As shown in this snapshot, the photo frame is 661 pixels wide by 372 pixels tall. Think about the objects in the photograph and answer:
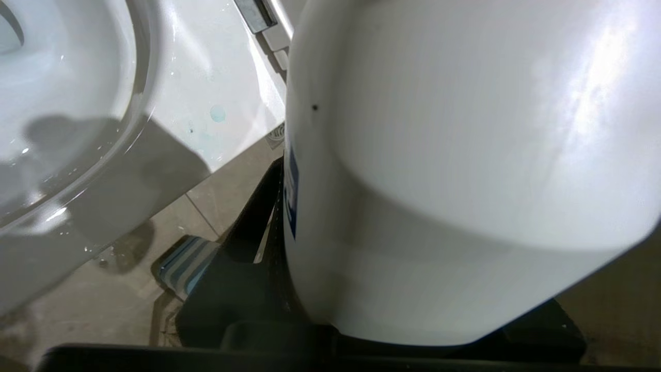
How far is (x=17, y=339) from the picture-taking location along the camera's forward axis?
0.518 meters

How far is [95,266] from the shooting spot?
58.8 cm

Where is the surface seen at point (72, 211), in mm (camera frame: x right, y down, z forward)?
(-182, 18, 232)

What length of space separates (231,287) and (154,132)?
0.234m

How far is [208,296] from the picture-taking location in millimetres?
72

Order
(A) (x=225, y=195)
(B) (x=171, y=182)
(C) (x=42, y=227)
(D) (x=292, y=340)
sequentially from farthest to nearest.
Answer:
(A) (x=225, y=195)
(B) (x=171, y=182)
(C) (x=42, y=227)
(D) (x=292, y=340)

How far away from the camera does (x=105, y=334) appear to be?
602mm

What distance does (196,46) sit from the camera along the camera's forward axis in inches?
11.04

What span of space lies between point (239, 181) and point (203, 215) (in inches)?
4.59

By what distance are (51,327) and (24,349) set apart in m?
0.040

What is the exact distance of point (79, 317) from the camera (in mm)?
573

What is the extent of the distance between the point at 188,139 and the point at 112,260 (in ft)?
1.521

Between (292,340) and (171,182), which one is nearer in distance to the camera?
(292,340)

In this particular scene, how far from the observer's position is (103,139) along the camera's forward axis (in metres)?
0.289

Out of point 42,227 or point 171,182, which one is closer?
point 42,227

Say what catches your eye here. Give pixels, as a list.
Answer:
- white cleaner bottle (465,170)

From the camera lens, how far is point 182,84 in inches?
10.85

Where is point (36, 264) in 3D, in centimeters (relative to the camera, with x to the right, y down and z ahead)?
(-19.7, 5.3, 22.0)
